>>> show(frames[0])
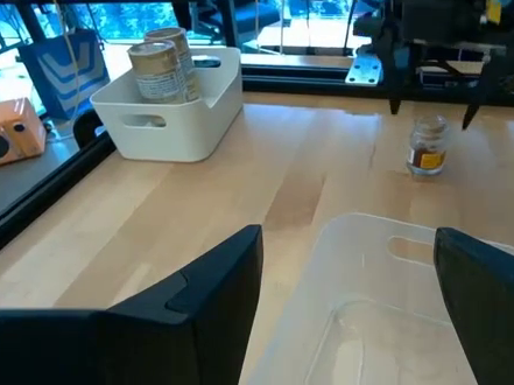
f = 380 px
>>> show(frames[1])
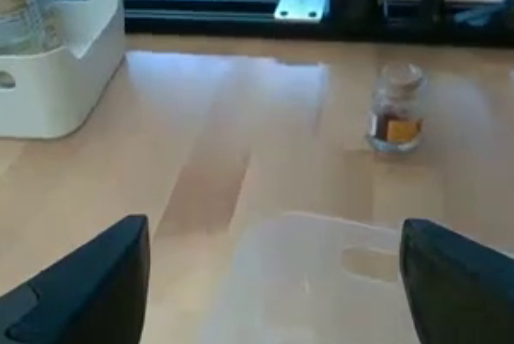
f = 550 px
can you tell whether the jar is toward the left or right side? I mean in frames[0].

right

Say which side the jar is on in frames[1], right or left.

right

